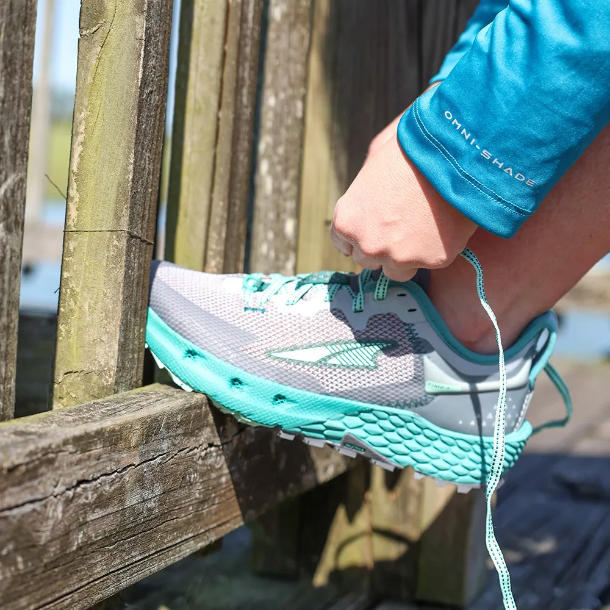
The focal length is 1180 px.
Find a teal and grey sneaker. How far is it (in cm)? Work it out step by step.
Position in the image: (344, 366)
Edges: (149, 311), (531, 427)
Apparent size = √((531 - 149)² + (427 - 311)²) = 399 px
Real size ≈ 27.1 cm
Depth = focal length · real size / apparent size = 1180 · 27.1 / 399 = 80.1 cm
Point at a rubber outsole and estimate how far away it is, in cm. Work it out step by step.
Position in the image: (332, 416)
Edges: (155, 358), (506, 468)
Apparent size = √((506 - 155)² + (468 - 358)²) = 368 px
Real size ≈ 24.9 cm
Depth = focal length · real size / apparent size = 1180 · 24.9 / 368 = 79.8 cm
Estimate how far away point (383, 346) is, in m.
0.805
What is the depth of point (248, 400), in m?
0.792
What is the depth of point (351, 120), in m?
1.054
